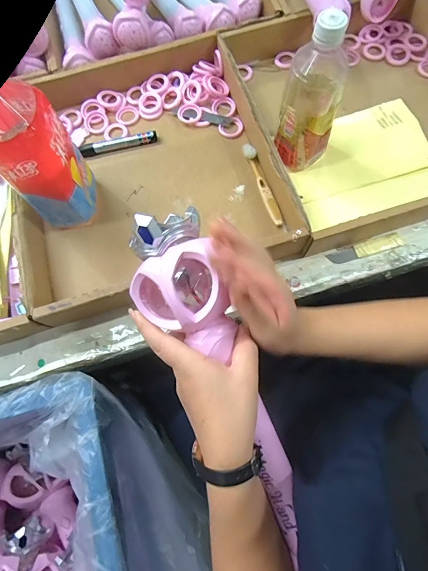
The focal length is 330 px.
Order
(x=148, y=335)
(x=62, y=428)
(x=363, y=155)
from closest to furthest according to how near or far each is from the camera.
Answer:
(x=148, y=335) → (x=62, y=428) → (x=363, y=155)

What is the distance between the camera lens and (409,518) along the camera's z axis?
19.5 centimetres

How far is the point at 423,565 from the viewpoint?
0.558 ft

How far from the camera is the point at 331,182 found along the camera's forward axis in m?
0.476

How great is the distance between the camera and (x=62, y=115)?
20.43 inches

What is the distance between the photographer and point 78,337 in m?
0.421

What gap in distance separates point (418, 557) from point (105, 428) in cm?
33.2

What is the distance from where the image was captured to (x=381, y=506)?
21.3 centimetres

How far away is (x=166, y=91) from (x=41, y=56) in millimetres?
201

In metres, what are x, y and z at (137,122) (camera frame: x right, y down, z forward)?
(-0.122, -0.260, 0.520)

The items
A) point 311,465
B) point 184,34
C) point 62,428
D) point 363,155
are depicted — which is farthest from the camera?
point 184,34

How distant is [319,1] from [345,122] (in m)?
0.177

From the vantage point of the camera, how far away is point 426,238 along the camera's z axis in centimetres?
44.6

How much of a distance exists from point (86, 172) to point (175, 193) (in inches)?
4.85

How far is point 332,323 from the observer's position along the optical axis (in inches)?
13.26

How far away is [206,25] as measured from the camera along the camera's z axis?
0.535 metres

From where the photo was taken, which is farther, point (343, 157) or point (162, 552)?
point (343, 157)

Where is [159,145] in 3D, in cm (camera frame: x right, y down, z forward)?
(-8.4, -21.7, 50.5)

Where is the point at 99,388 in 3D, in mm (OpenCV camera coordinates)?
(-139, 125, 397)

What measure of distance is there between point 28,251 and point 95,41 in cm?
34.8

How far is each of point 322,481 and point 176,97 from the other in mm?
546

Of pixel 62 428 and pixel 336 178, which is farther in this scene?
pixel 336 178

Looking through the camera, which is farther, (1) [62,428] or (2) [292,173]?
(2) [292,173]
